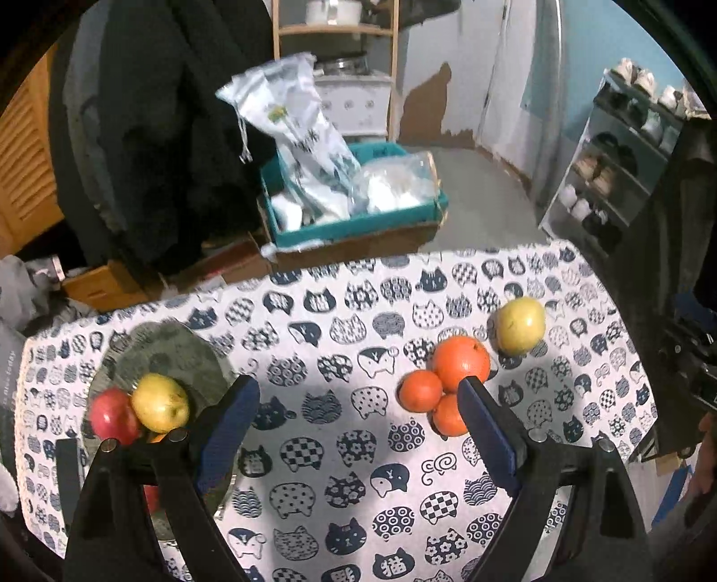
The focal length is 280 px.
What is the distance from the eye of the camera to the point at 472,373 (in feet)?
0.834

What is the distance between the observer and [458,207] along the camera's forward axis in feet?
3.688

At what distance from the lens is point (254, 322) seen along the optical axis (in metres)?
0.300

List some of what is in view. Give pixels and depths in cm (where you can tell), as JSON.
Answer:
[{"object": "red apple", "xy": [112, 416]}, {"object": "cat-print tablecloth", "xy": [340, 456], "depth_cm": 23.4}, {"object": "dark green bowl", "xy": [179, 353], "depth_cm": 28.1}, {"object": "shoe rack", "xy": [628, 165]}, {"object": "yellow-green fruit", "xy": [520, 324], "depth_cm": 28.5}, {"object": "wooden shelf", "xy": [336, 29]}]

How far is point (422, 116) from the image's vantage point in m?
1.343

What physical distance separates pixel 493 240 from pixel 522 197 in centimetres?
54.9

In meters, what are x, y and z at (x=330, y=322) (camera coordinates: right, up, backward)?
(-0.030, -0.024, -0.320)

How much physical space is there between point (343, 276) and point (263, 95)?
329mm

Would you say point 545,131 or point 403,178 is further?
point 545,131

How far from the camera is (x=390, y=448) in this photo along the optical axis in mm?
247

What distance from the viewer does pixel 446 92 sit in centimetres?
122.1

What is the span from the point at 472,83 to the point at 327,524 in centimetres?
197.0

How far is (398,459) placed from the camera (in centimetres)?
24.1

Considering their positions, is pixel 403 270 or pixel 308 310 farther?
pixel 403 270

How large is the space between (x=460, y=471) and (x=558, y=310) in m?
0.300

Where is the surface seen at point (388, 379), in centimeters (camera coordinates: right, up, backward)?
(3.5, -8.5, -29.0)

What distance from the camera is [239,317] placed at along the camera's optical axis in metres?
0.307

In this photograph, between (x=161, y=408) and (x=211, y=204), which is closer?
(x=161, y=408)
